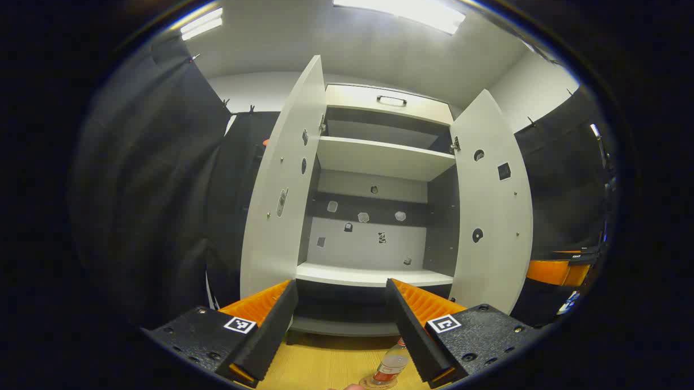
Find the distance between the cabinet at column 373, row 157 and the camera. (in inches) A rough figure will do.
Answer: 25 in
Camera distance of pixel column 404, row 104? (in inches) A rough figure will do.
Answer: 23 in
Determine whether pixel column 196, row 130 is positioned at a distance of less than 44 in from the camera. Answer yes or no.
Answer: Yes
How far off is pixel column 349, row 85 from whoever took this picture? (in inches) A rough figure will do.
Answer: 24 in
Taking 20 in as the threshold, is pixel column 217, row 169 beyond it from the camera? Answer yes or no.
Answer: Yes
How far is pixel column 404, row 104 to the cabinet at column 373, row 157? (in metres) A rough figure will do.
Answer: 0.28 m
